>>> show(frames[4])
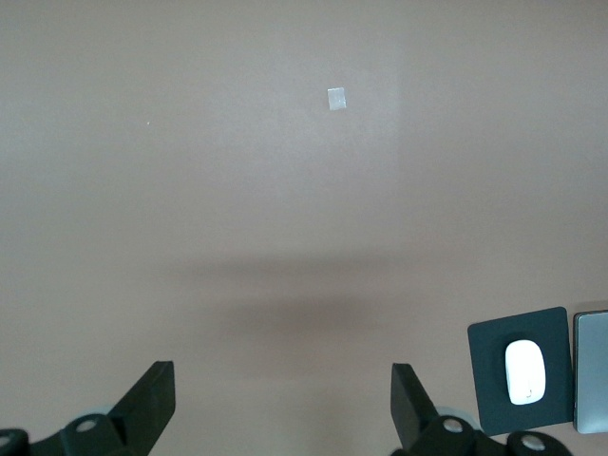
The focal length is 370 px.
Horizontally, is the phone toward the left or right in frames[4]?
right

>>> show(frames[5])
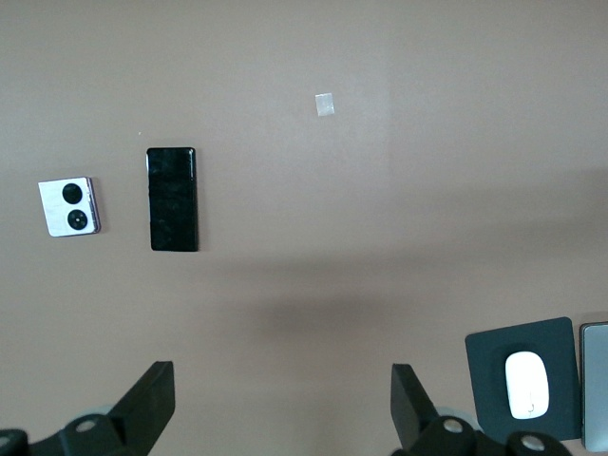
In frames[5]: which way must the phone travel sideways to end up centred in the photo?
right

